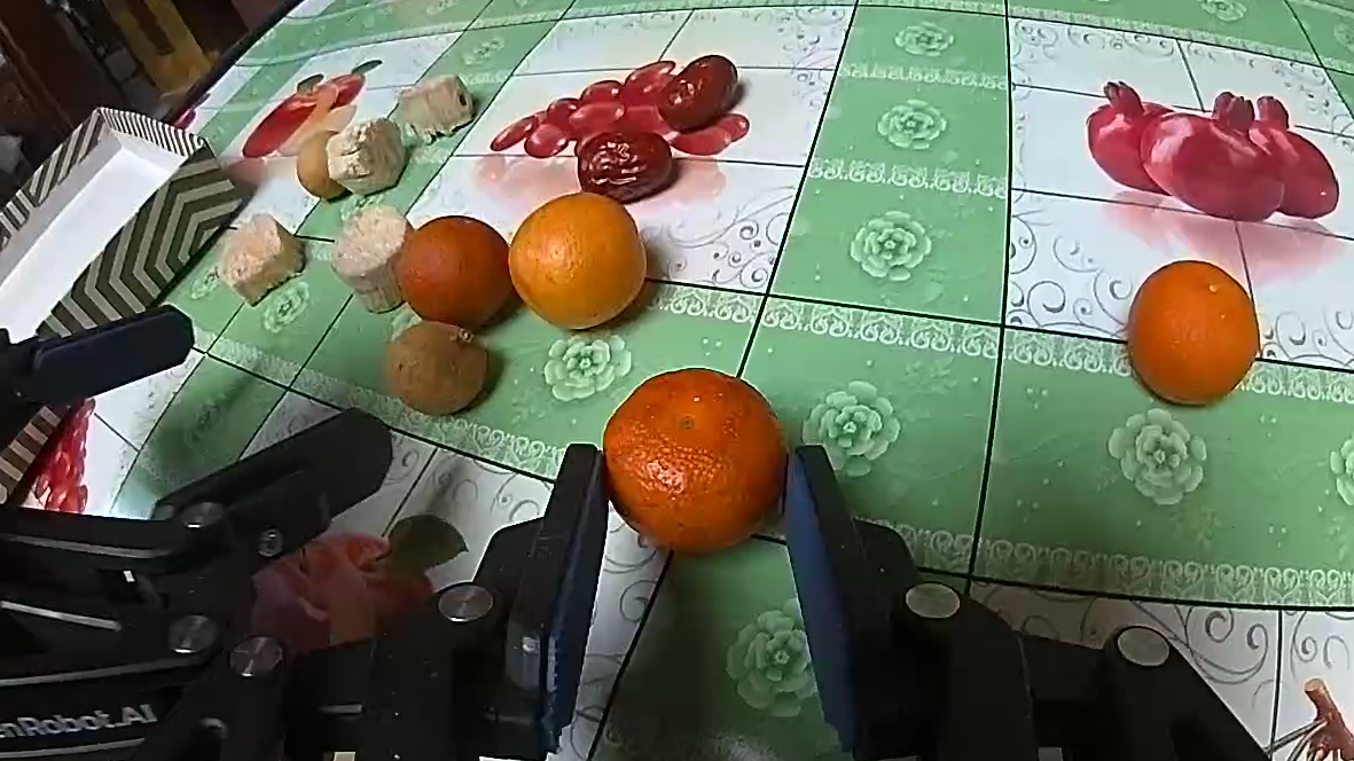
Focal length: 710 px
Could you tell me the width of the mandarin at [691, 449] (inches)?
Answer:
About 1.2 inches
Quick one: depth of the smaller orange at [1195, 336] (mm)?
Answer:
About 115 millimeters
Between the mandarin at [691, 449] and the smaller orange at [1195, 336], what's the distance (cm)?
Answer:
About 10.3 centimeters
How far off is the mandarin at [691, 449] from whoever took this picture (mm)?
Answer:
About 112 millimeters
